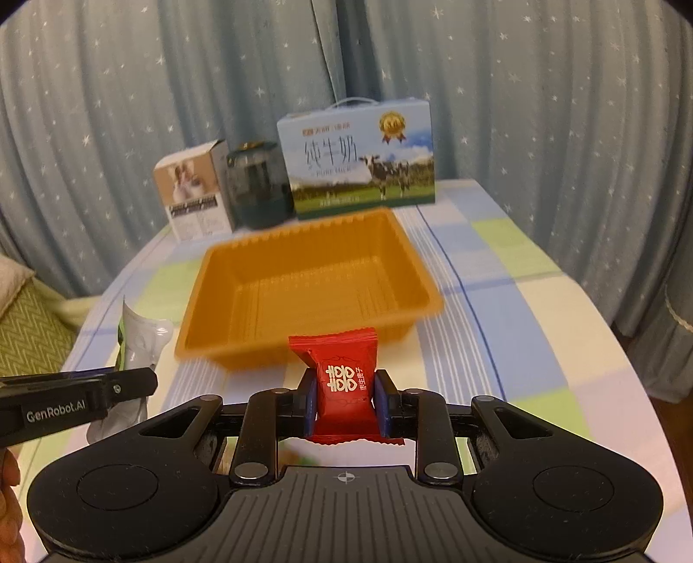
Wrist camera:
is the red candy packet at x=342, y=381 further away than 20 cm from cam No
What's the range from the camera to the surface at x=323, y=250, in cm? 45.3
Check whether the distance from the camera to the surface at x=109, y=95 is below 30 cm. No
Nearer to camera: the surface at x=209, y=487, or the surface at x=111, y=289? surface at x=209, y=487
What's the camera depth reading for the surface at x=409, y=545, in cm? 3.8
